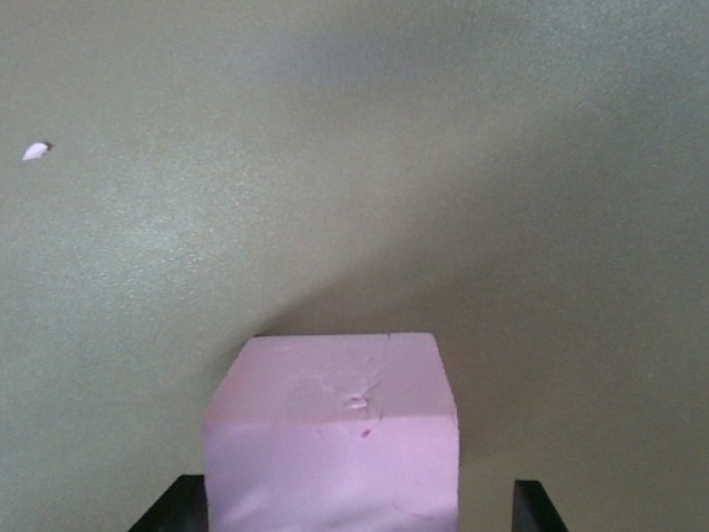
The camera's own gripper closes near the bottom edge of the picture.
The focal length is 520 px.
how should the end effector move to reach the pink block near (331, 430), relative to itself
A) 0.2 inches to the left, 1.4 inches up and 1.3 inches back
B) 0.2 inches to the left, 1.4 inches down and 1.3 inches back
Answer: A) 0.2 inches to the left, 1.4 inches up and 1.3 inches back
